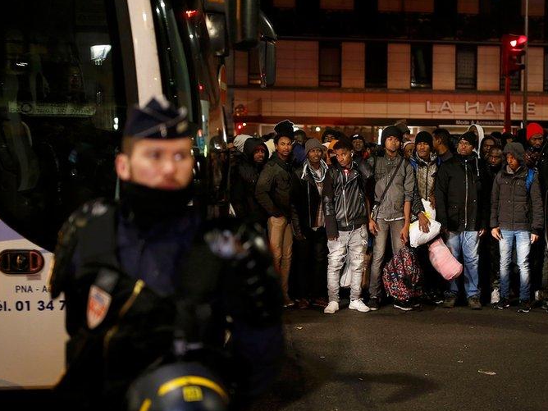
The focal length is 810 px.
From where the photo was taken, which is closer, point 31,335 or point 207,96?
point 31,335

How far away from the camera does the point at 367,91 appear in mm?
37969

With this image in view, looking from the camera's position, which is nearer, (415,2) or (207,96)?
(207,96)

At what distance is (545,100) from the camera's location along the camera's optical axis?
38.8 m

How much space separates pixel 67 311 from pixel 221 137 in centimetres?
385

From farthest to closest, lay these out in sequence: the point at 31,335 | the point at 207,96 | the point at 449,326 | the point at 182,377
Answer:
the point at 449,326
the point at 207,96
the point at 31,335
the point at 182,377

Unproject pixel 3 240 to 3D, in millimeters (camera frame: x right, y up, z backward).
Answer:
(-1632, -213, -4970)

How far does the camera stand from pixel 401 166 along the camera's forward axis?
10108mm

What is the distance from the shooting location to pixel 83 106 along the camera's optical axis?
5.11 m

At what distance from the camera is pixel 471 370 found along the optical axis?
7.11 m

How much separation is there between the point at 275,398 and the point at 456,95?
111ft

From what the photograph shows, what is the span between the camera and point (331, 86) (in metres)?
37.9

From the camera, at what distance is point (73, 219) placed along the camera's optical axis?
8.80 ft

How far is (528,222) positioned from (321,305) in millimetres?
2819

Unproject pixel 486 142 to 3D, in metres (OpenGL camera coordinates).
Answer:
(3.05, 0.91, -11.46)

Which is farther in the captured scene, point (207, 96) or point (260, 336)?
point (207, 96)

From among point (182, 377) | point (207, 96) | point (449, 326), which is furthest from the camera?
point (449, 326)

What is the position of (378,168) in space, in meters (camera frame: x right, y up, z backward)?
(1.33, 0.47, -10.21)

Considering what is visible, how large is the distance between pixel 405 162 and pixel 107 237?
796 centimetres

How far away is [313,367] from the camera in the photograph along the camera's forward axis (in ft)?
24.0

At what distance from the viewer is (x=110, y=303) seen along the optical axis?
2.47 meters

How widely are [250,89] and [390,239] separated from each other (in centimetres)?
2694

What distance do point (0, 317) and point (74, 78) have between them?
1.54 meters
